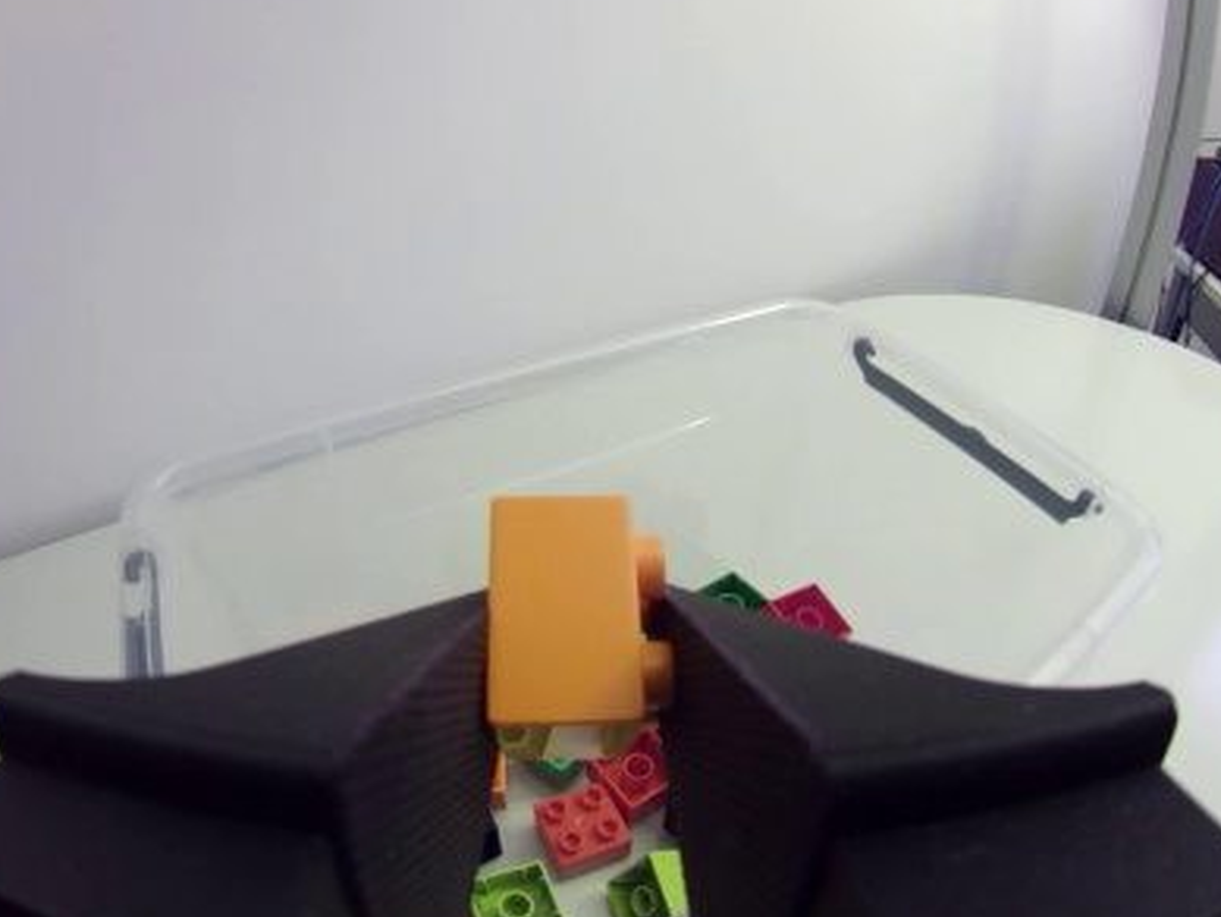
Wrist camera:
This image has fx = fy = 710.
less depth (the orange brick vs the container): the orange brick
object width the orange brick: 1.9 centimeters
